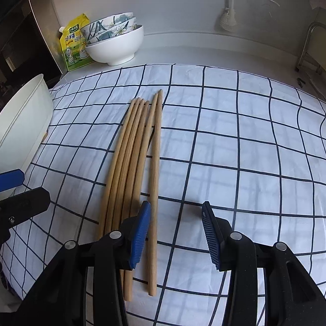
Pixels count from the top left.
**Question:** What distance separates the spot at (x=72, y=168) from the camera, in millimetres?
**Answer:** 167

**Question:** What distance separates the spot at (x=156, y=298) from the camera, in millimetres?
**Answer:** 92

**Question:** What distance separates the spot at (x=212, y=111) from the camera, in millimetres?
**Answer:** 175

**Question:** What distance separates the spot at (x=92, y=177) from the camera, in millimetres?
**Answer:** 156

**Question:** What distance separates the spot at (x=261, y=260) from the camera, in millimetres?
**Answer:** 56

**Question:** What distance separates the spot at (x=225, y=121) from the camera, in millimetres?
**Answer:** 166

